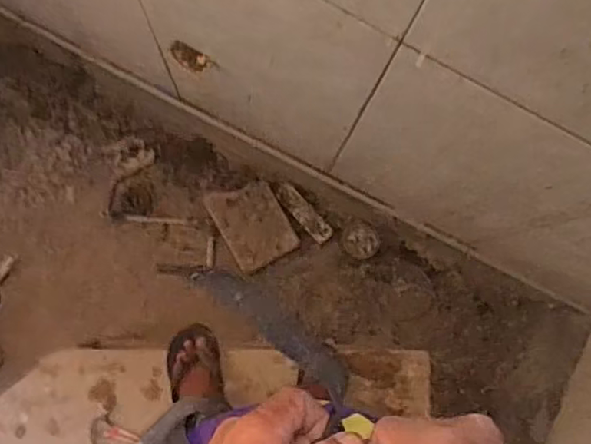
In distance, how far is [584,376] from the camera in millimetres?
1466

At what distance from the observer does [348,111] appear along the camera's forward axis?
41.10 inches

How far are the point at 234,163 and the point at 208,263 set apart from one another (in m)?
0.340

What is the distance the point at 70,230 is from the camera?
2.010 metres

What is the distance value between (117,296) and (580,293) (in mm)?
1449

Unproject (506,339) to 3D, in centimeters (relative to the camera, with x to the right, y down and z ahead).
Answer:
(72.8, 40.3, 198.2)

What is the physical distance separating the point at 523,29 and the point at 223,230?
1.405 metres

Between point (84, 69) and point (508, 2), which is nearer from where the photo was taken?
point (508, 2)

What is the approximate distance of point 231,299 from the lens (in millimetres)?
1989

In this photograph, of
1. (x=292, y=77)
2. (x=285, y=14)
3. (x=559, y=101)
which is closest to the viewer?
(x=559, y=101)

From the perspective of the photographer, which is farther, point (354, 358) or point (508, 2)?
point (354, 358)

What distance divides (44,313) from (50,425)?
0.820 metres

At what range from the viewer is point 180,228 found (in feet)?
6.348

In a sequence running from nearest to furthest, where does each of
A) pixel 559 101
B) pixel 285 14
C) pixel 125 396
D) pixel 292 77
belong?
pixel 559 101 < pixel 285 14 < pixel 292 77 < pixel 125 396

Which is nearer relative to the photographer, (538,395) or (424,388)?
(424,388)

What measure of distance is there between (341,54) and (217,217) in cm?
111.6

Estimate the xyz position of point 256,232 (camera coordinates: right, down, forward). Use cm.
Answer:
(-12.0, 3.6, 191.4)

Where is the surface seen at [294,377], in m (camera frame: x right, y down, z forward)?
(-0.002, 0.333, 1.255)

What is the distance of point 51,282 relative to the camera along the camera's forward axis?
1.992m

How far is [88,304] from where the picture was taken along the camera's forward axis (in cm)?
202.9

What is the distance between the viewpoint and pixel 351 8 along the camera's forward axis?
0.721m

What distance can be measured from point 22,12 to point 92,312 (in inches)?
37.27

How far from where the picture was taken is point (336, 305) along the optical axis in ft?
6.425
